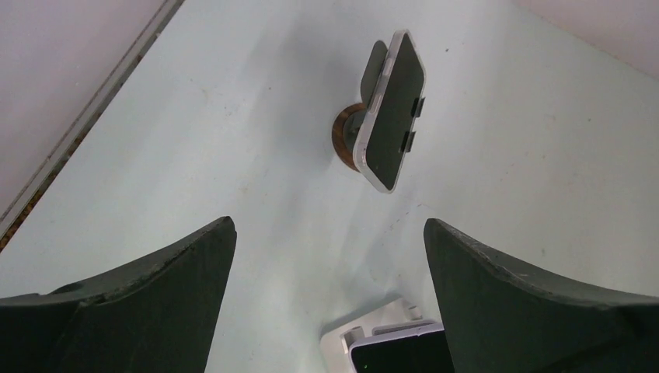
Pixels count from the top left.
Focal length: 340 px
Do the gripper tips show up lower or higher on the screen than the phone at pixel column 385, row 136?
lower
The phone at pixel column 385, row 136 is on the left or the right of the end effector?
right
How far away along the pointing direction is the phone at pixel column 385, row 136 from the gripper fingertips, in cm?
approx. 14.7 centimetres
